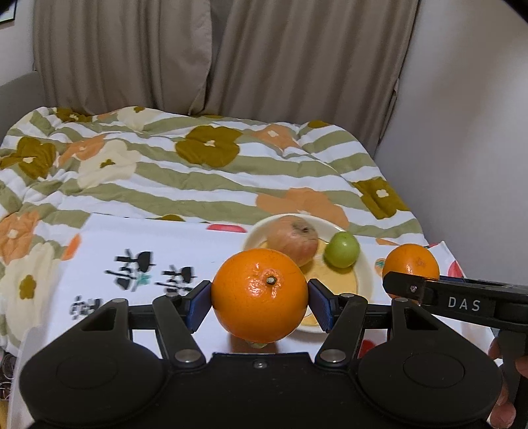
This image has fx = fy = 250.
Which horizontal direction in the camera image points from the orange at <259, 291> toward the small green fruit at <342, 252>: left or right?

Right.

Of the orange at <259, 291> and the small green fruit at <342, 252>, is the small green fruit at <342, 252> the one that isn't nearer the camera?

Yes.

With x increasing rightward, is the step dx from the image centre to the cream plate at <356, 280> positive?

Yes.

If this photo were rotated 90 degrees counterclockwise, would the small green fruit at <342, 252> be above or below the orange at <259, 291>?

Above.

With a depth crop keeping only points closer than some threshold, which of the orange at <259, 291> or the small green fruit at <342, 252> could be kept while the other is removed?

The orange.

